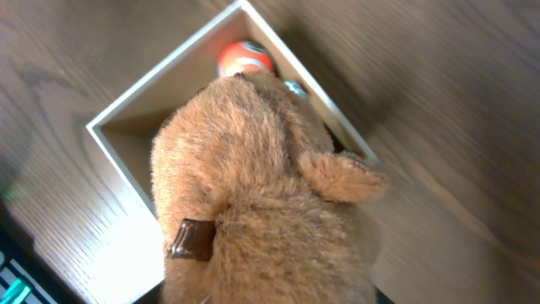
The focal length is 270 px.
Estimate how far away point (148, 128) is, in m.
0.331
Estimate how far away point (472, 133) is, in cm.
32.3
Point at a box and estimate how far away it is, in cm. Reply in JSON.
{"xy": [124, 127], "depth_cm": 28.9}
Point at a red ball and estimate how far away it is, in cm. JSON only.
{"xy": [245, 57], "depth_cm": 27.4}
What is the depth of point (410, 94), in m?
0.330
